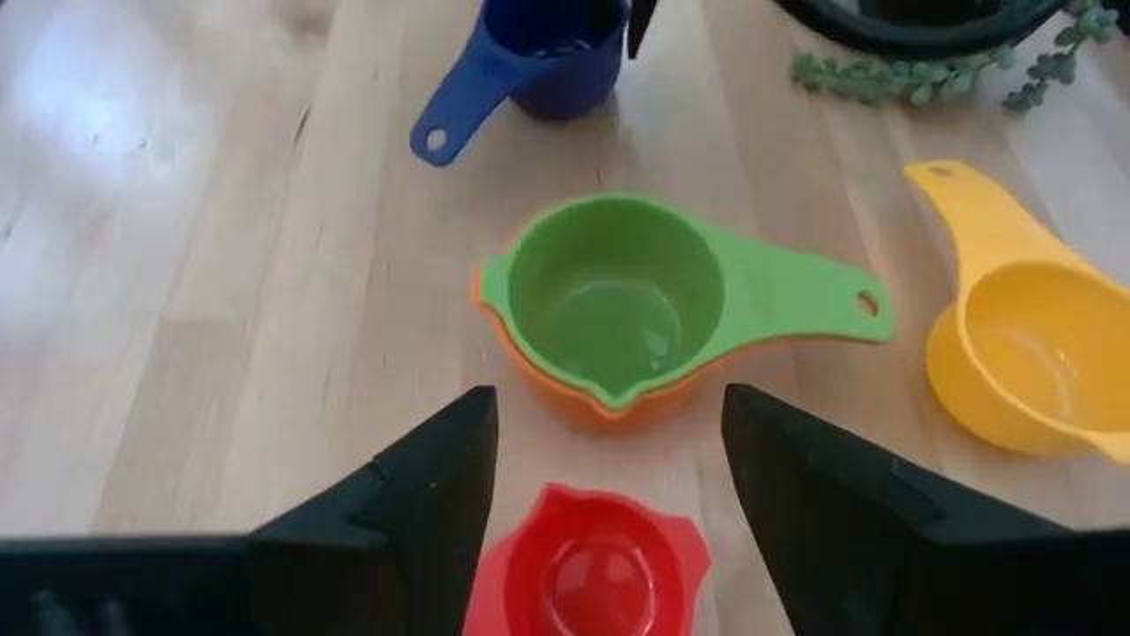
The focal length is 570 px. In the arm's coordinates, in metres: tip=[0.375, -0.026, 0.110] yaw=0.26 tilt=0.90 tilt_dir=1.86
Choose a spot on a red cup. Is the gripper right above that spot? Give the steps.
Red cup: pixel (594, 573)
Going straight down, the gripper lands at: (607, 519)
Error right in the picture ≈ -0.005 m
Error up in the picture ≈ -0.015 m
Picture right, in the arm's axes = (cos(yaw), sin(yaw)) = (cos(0.26), sin(0.26)) = (0.966, 0.257)
Picture up, in the arm's axes = (-sin(yaw), cos(yaw)) = (-0.257, 0.966)
Move = error right × picture right + error up × picture up = -0.005 × (0.966, 0.257) + (-0.015) × (-0.257, 0.966) = (-0.001, -0.016) m
New position = tip + move = (0.375, -0.026) + (-0.001, -0.016) = (0.374, -0.042) m
Distance to move = √((-0.001)² + (-0.016)²) = 0.016 m
Lined up (within 0.02 m)? 0.016 < 0.02, so yes
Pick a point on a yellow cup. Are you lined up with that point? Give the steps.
Yellow cup: pixel (1030, 338)
Going straight down, the gripper lands at: (607, 519)
Error right in the picture ≈ 0.179 m
Error up in the picture ≈ 0.073 m
Picture right, in the arm's axes = (cos(yaw), sin(yaw)) = (cos(0.26), sin(0.26)) = (0.966, 0.257)
Picture up, in the arm's axes = (-sin(yaw), cos(yaw)) = (-0.257, 0.966)
Move = error right × picture right + error up × picture up = 0.179 × (0.966, 0.257) + 0.073 × (-0.257, 0.966) = (0.154, 0.117) m
New position = tip + move = (0.375, -0.026) + (0.154, 0.117) = (0.529, 0.091) m
Distance to move = √(0.154² + 0.117²) = 0.193 m
Lined up (within 0.02 m)? 0.193 ≥ 0.02, so no
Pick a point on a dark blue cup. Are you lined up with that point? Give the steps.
Dark blue cup: pixel (555, 71)
Going straight down, the gripper lands at: (607, 519)
Error right in the picture ≈ -0.018 m
Error up in the picture ≈ 0.204 m
Picture right, in the arm's axes = (cos(yaw), sin(yaw)) = (cos(0.26), sin(0.26)) = (0.966, 0.257)
Picture up, in the arm's axes = (-sin(yaw), cos(yaw)) = (-0.257, 0.966)
Move = error right × picture right + error up × picture up = -0.018 × (0.966, 0.257) + 0.204 × (-0.257, 0.966) = (-0.070, 0.192) m
New position = tip + move = (0.375, -0.026) + (-0.070, 0.192) = (0.305, 0.166) m
Distance to move = √((-0.070)² + 0.192²) = 0.204 m
Lined up (within 0.02 m)? 0.204 ≥ 0.02, so no
